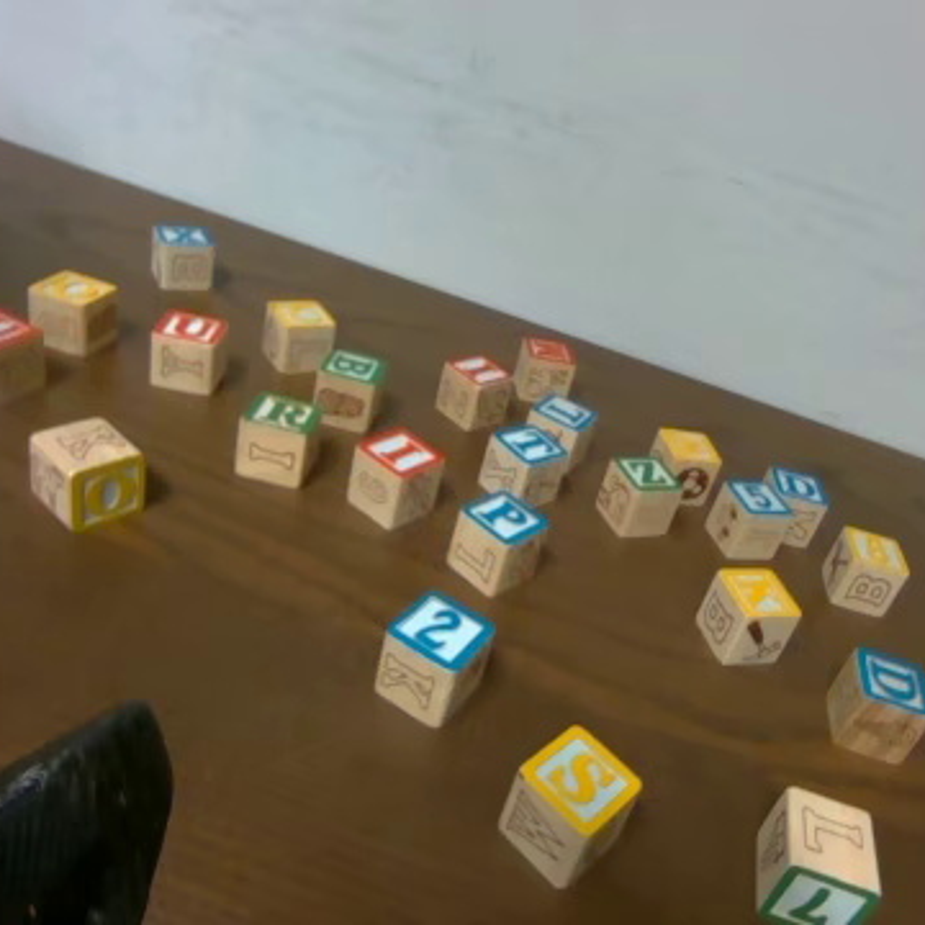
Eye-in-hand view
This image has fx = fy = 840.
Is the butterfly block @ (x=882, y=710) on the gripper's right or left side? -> Right
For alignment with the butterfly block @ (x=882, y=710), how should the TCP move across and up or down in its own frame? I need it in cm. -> Right by 12.4 cm; down by 15.8 cm
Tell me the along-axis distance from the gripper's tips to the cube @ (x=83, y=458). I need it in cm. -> 21.5 cm
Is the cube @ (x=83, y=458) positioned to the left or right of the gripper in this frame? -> Left
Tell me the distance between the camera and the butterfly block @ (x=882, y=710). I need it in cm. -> 33.2 cm
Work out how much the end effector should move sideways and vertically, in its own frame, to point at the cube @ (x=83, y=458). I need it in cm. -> Left by 18.8 cm; down by 6.0 cm
